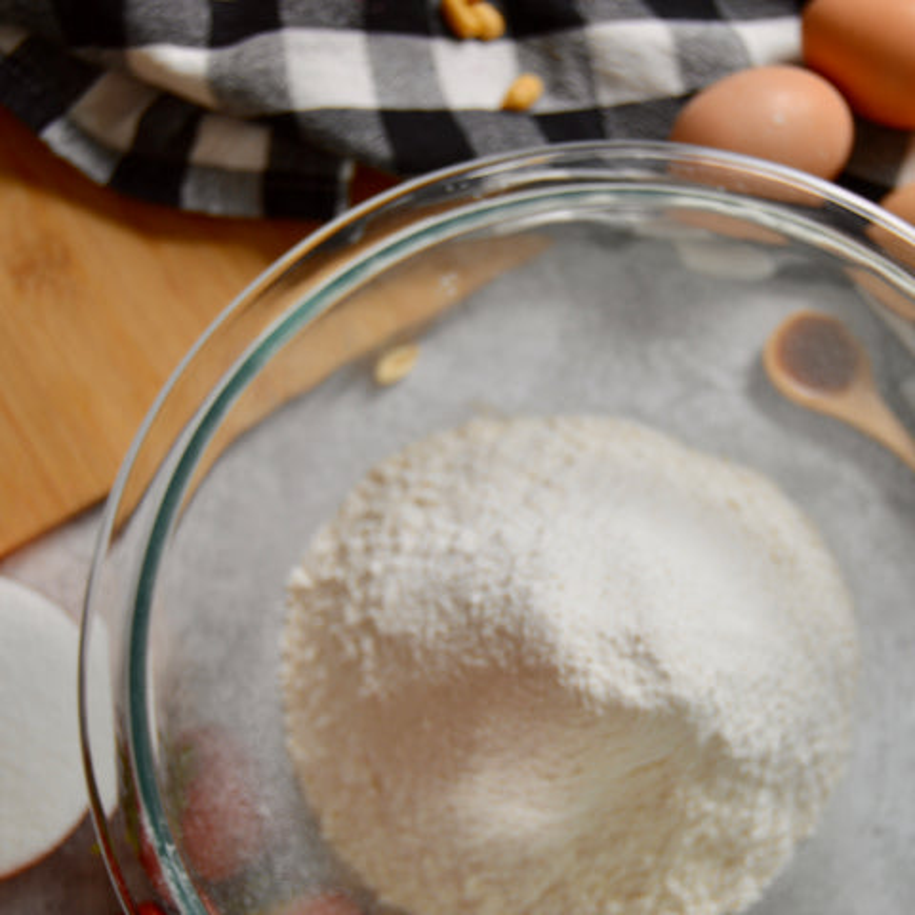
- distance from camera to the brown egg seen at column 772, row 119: 479 millimetres.
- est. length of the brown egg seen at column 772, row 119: 53 millimetres.
